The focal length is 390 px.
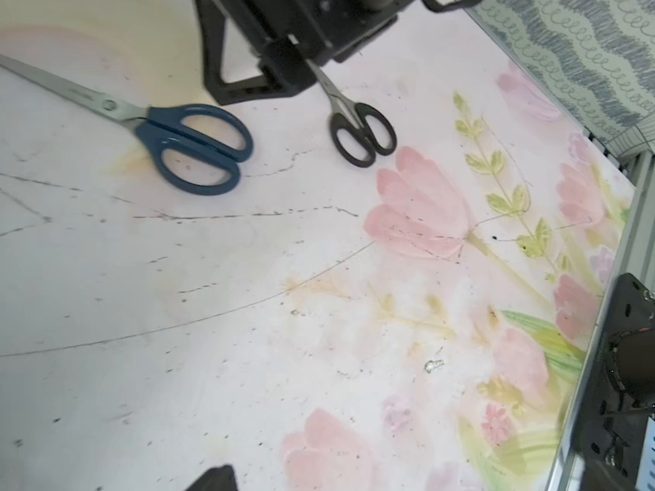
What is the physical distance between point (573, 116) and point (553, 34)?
104 millimetres

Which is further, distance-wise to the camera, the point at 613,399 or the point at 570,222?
the point at 570,222

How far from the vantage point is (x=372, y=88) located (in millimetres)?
364

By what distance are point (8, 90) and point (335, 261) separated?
220 millimetres

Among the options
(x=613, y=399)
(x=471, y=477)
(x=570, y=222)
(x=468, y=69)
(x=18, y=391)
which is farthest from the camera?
(x=468, y=69)

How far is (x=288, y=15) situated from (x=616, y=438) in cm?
37.9

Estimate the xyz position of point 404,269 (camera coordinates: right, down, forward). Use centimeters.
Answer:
(6.3, 1.9, 31.0)

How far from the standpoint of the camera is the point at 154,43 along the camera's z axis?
32.5 centimetres

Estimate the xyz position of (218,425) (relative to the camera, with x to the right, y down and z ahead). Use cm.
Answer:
(-6.2, 10.2, 24.9)

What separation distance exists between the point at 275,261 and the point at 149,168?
98mm

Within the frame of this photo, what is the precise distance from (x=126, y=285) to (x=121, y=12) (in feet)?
0.625

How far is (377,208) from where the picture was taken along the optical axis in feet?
1.058

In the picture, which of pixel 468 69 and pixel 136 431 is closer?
pixel 136 431

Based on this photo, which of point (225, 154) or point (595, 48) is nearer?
point (225, 154)

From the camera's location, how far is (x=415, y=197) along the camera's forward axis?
1.102 ft

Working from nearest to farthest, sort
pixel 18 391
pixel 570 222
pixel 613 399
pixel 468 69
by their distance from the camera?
pixel 18 391 < pixel 613 399 < pixel 570 222 < pixel 468 69

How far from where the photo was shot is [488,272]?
1.079ft

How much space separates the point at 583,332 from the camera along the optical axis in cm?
33.2

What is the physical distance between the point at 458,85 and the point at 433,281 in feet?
0.684

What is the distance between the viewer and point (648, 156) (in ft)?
1.471

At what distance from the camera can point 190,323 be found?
0.265 m

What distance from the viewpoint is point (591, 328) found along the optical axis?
0.337 meters

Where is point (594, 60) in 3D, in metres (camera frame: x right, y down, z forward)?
(0.323, -0.211, 0.428)
